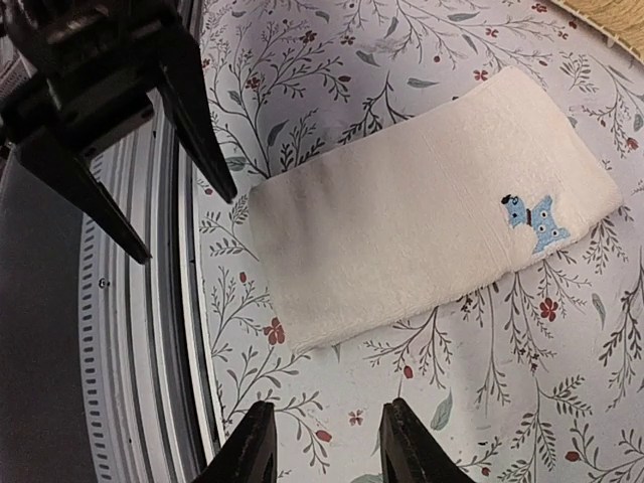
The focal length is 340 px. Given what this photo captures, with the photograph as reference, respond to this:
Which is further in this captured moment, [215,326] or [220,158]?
[215,326]

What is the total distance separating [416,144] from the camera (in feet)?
0.775

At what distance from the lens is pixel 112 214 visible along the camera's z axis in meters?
0.128

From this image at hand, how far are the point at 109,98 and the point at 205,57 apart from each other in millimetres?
279

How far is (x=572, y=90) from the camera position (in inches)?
8.56

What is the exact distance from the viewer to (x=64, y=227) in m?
0.346

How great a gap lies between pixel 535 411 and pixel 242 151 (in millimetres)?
301

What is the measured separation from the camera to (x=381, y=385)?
7.96 inches

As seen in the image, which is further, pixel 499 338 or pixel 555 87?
pixel 555 87

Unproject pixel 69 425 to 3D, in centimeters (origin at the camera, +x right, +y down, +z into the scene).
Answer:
(-27.5, 20.1, 26.2)

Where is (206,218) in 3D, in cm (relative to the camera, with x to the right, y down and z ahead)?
(-9.9, -1.7, 27.9)

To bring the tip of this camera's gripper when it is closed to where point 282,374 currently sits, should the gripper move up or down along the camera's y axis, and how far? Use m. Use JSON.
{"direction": "down", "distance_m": 0.041}

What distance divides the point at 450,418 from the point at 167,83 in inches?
9.38

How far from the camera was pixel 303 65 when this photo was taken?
0.302 metres

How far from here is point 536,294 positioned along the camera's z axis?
189 millimetres

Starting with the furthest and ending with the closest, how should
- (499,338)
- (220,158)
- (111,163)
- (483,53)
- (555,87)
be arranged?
(111,163)
(483,53)
(555,87)
(499,338)
(220,158)

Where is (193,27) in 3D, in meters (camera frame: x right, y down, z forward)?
(-0.181, -0.294, 0.392)

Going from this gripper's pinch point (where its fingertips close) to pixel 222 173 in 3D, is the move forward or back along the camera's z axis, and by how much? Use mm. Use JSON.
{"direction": "forward", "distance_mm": 59}

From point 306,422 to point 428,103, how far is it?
25.4cm

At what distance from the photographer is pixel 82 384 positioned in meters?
0.270

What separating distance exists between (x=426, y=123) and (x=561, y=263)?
0.140m

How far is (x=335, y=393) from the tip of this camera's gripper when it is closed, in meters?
0.125

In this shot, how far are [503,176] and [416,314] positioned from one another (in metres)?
0.109

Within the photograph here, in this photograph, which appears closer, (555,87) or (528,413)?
(528,413)

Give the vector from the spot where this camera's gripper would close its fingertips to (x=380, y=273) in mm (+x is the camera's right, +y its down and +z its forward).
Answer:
(35, -31, 120)

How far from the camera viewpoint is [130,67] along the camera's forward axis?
0.395 ft

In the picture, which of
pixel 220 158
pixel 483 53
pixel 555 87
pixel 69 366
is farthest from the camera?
pixel 69 366
